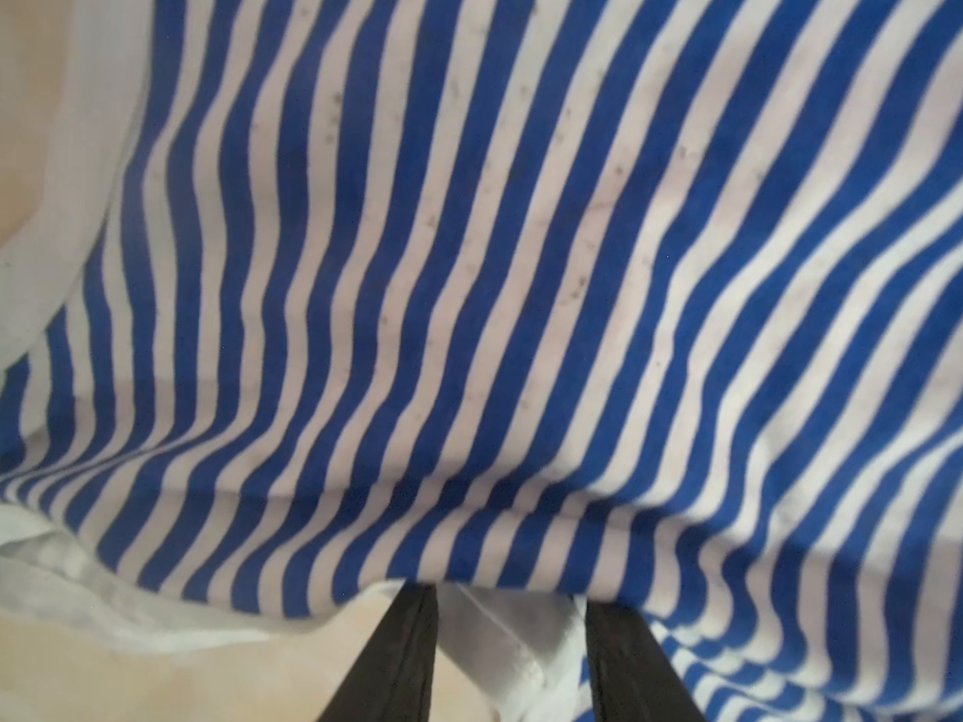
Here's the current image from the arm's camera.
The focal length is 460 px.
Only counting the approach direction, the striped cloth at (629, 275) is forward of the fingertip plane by 1 cm.
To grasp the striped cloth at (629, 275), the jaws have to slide right.
